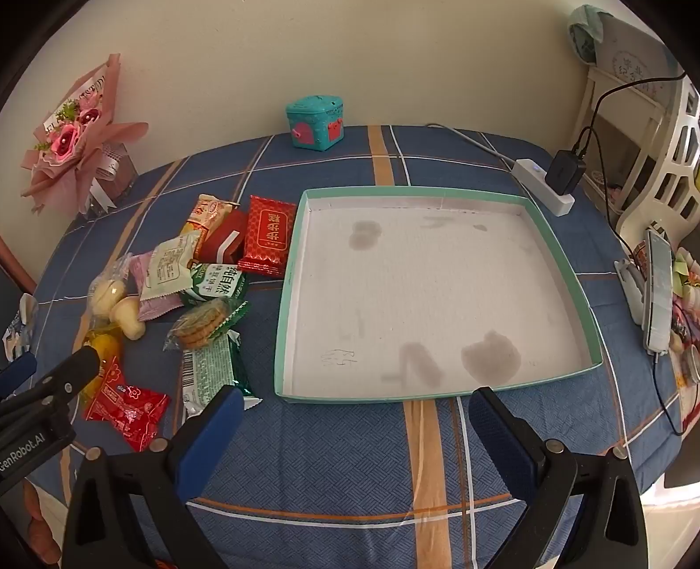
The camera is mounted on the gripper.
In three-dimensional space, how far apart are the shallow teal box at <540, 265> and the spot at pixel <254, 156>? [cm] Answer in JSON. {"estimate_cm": 47.8}
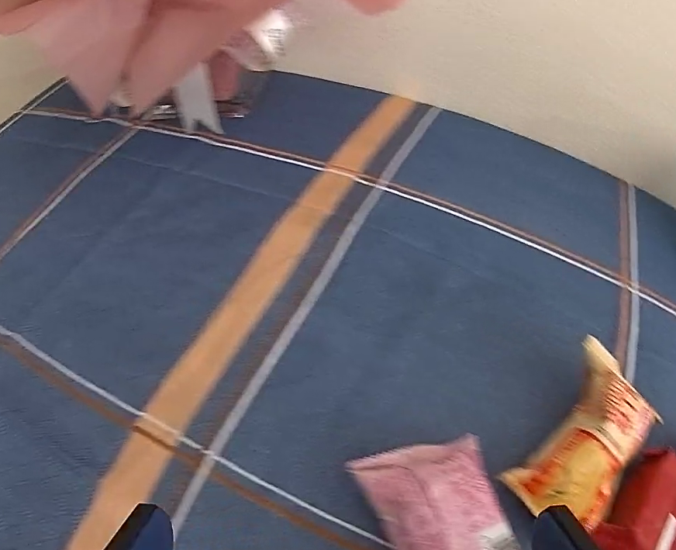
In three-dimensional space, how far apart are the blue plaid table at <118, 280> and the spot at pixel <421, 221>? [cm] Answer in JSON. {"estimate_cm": 20.6}
